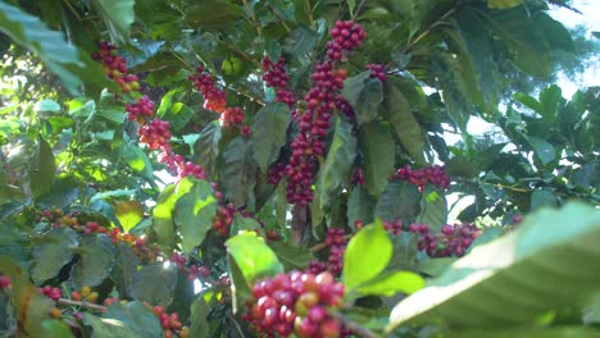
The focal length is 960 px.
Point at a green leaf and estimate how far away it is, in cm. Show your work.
Position in the image: (336, 161)
Edge pixels: (321, 208), (349, 123)
Apparent span = √((349 - 321)² + (208 - 123)²) = 89 px
Physical span ≈ 12.7 cm
Distance = focal length × physical span / apparent span = 960 × 12.7 / 89 = 137.0 cm
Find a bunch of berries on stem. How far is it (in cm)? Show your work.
Position in the image: (423, 176)
Edge pixels: (394, 173), (449, 178)
Apparent span = √((449 - 394)² + (178 - 173)²) = 55 px
Physical span ≈ 8.9 cm
Distance = focal length × physical span / apparent span = 960 × 8.9 / 55 = 155.3 cm
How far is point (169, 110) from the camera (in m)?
1.929
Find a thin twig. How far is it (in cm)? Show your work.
Position in the image: (82, 305)
Edge pixels: (58, 300), (107, 307)
Apparent span = √((107 - 58)² + (307 - 300)²) = 49 px
Physical span ≈ 6.6 cm
Distance = focal length × physical span / apparent span = 960 × 6.6 / 49 = 129.3 cm
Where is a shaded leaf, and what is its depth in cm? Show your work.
Position in the image: (377, 155)
Edge pixels: (376, 123), (377, 195)
Apparent span = √((377 - 376)² + (195 - 123)²) = 72 px
Physical span ≈ 11.2 cm
Distance = focal length × physical span / apparent span = 960 × 11.2 / 72 = 149.3 cm
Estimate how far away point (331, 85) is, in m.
1.447
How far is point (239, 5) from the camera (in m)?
1.611
